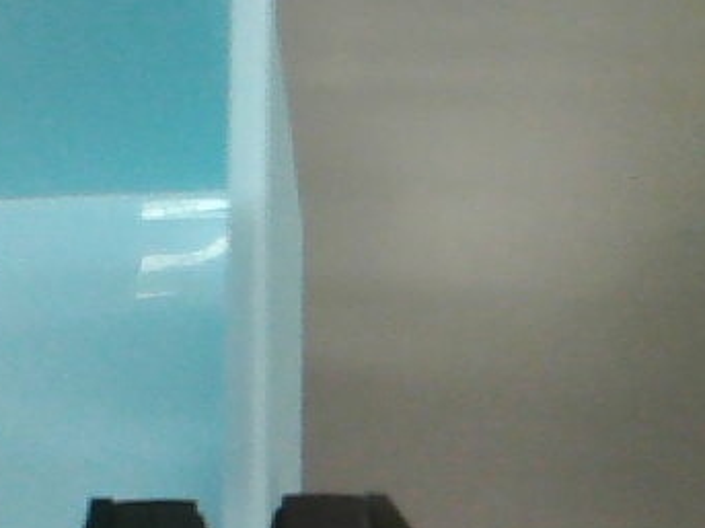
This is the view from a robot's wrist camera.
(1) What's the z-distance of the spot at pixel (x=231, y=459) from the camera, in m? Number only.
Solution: 0.12
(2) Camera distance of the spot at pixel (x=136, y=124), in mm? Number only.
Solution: 226
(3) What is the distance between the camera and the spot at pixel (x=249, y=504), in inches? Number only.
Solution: 4
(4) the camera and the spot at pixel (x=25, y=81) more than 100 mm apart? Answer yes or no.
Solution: yes
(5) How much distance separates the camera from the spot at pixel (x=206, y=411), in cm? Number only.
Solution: 24
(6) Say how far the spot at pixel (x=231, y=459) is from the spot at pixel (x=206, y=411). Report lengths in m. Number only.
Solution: 0.12
